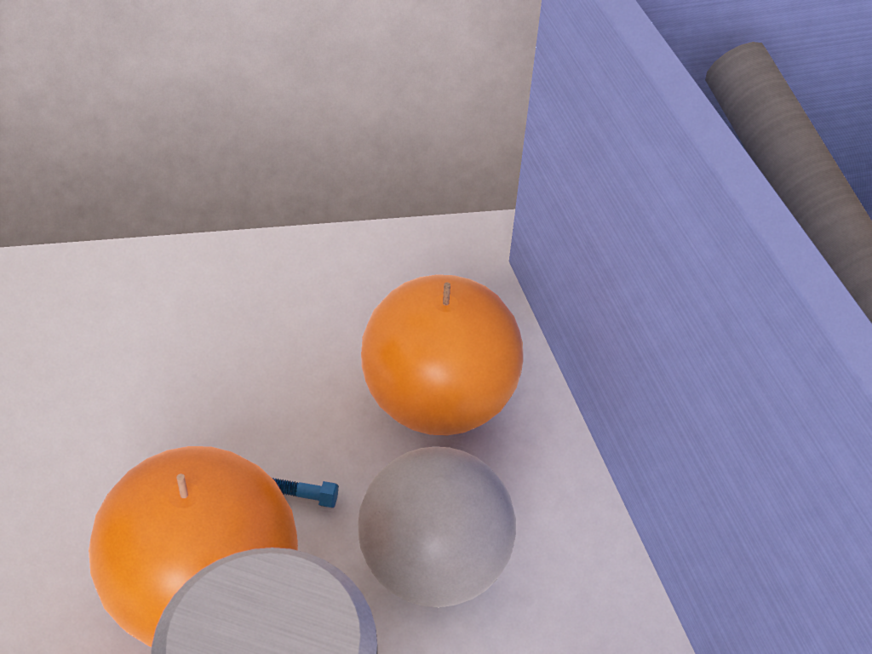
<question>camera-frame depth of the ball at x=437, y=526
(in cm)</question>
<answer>39.0 cm</answer>
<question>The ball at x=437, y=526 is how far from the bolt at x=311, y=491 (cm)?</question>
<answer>7.8 cm</answer>
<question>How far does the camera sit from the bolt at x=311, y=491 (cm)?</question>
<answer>45.1 cm</answer>
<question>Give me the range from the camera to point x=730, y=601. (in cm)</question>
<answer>38.3 cm</answer>
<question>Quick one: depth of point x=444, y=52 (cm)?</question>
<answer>77.7 cm</answer>
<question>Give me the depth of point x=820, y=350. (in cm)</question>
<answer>30.1 cm</answer>
